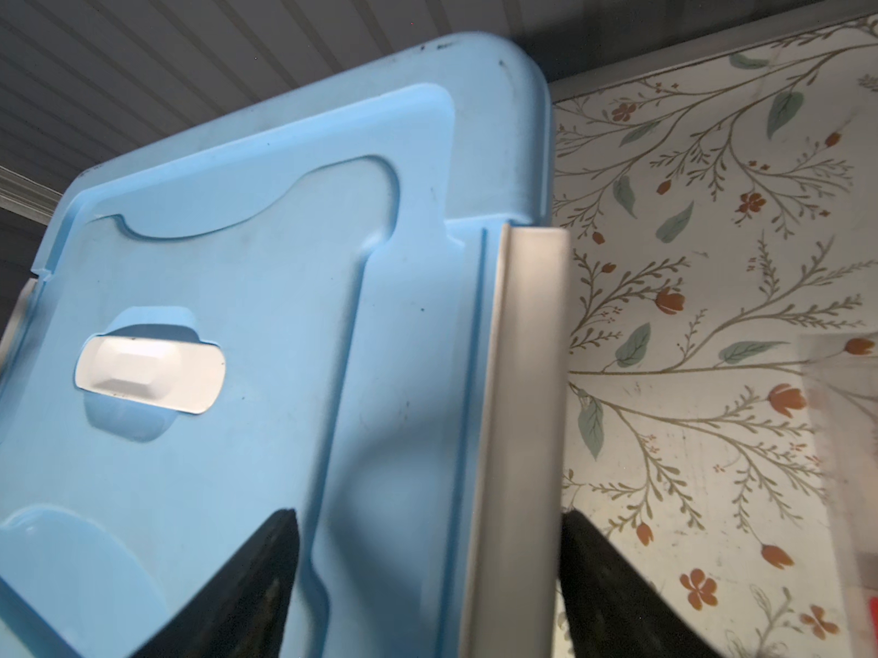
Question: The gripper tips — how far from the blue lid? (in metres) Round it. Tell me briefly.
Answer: About 0.10 metres straight-line.

